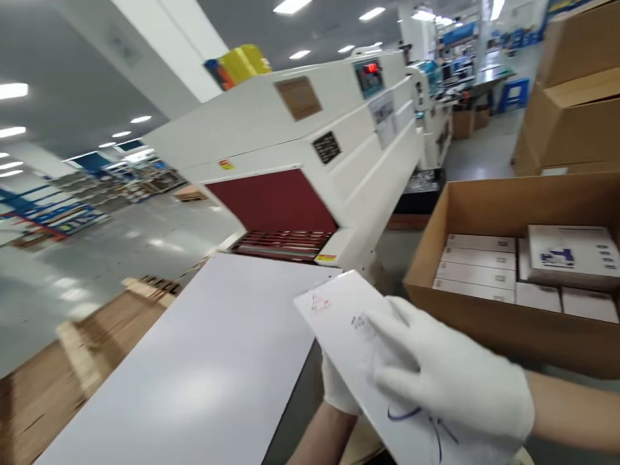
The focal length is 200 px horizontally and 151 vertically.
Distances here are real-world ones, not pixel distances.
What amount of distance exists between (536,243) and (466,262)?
0.26 metres

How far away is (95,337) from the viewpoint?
7.018 feet

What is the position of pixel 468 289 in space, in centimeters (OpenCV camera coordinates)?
(62.3, 30.0, 68.7)

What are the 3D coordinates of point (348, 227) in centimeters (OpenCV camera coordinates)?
(13.4, -2.2, 67.7)

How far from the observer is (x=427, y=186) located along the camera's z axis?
137.9 centimetres

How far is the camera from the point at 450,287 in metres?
0.73

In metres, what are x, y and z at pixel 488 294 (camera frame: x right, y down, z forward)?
(0.666, 0.311, 0.635)

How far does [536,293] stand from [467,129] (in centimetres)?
300.0

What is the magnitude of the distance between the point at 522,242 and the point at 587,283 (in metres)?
0.29

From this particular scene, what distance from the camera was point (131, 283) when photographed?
2.42 metres

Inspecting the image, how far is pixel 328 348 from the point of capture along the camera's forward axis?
0.24 m

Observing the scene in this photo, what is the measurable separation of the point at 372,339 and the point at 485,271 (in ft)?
2.60

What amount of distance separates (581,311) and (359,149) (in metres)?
0.95

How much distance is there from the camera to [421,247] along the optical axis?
0.52 meters

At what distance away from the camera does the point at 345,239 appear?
675 mm

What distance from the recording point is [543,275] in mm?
541

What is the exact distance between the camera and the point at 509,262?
0.69m
